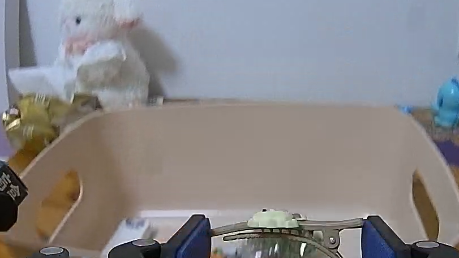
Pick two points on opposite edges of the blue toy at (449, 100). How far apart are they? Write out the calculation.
Actual span ≈ 7.5 cm
Edge pixels: (442, 128), (455, 78)
Span in pixels = √((455 − 442)² + (128 − 78)²) = 52 px
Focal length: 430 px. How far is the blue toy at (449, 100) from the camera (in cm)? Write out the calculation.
Distance = focal length × actual span ÷ span in pixels = 430 × 7.5 ÷ 52 = 62.0 cm
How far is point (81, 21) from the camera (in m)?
0.576
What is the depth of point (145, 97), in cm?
66.6
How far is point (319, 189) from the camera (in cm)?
39.8
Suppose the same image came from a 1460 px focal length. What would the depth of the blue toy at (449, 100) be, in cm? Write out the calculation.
Distance = focal length × actual span ÷ span in pixels = 1460 × 7.5 ÷ 52 = 210.6 cm
